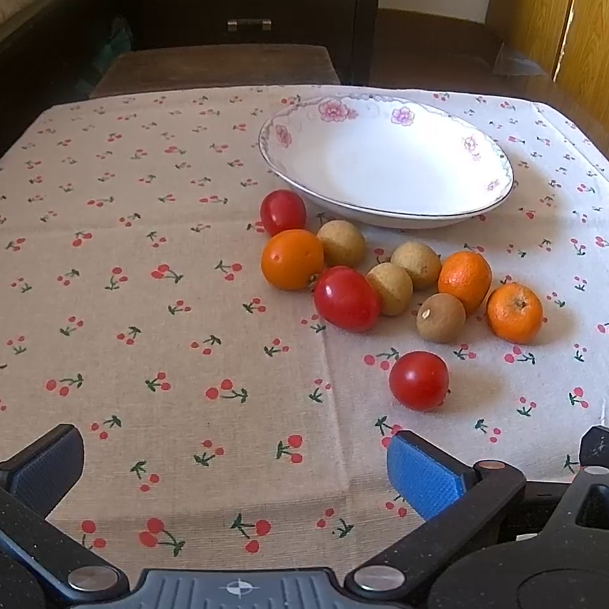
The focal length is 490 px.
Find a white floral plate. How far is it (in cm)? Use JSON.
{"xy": [382, 160], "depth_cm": 35.4}
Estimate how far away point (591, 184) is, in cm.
33.8
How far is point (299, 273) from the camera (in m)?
0.254
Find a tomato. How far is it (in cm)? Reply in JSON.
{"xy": [419, 380], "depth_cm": 20.7}
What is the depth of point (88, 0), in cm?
68.8
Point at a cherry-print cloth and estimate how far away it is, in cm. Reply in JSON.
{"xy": [94, 289], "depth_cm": 27.5}
